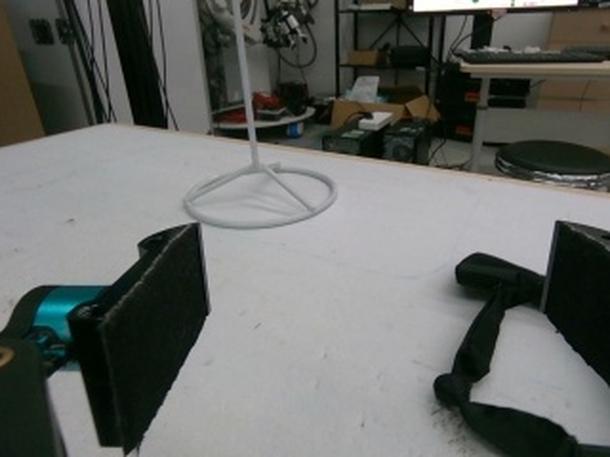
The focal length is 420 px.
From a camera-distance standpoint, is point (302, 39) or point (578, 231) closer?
point (578, 231)

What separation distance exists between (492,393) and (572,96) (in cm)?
228.7

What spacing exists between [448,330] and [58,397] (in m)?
0.190

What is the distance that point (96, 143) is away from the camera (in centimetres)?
58.1

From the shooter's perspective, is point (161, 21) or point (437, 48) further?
point (437, 48)

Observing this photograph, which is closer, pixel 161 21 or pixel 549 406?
pixel 549 406

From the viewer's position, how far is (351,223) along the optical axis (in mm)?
330

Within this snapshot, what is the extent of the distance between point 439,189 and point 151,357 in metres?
0.352

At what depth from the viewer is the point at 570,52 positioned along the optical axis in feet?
4.710

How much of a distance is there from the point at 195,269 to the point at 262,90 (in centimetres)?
345.3

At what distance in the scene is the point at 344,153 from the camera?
5.572ft

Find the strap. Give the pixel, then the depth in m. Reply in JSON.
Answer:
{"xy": [483, 362], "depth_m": 0.180}

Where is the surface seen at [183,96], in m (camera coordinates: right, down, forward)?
(-0.683, -0.753, 2.391)

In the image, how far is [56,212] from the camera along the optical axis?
1.235 feet

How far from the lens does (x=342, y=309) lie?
0.772ft

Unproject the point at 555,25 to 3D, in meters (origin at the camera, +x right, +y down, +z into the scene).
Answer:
(1.343, -1.088, 2.121)

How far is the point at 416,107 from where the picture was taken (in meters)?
2.682

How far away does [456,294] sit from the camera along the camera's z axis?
242 mm
